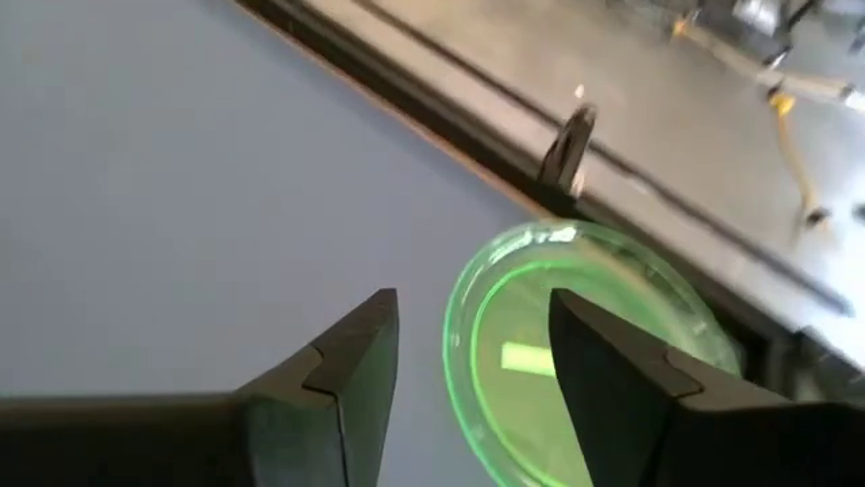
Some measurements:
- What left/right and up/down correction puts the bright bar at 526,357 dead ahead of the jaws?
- 37 millimetres to the right, 76 millimetres down.
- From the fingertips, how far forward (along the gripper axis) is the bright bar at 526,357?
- Approx. 91 millimetres.
